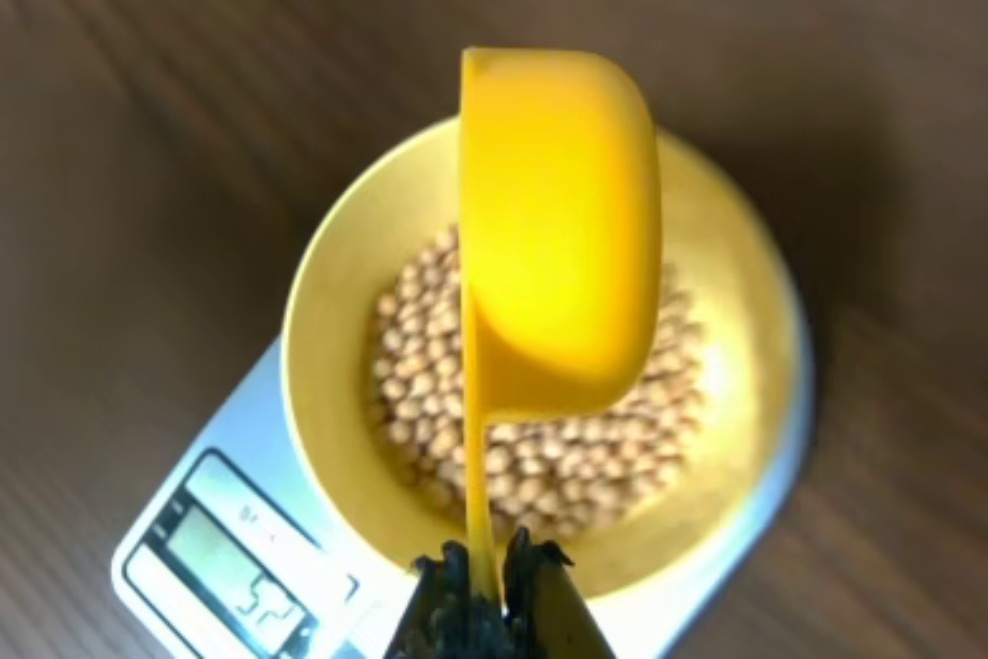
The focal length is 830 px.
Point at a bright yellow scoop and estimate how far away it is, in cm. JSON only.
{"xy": [558, 135], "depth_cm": 12.0}
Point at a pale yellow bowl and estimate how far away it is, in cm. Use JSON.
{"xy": [393, 209], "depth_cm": 21.6}
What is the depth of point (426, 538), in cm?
20.3
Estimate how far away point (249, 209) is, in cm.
30.3
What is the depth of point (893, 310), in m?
0.255
